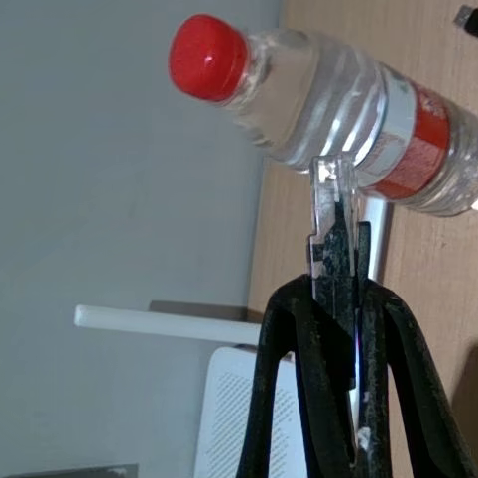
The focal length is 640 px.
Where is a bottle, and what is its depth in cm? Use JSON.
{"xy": [315, 99], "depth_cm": 30.1}
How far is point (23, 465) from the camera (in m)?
0.472
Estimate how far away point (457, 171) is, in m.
0.379
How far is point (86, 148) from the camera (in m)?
0.477
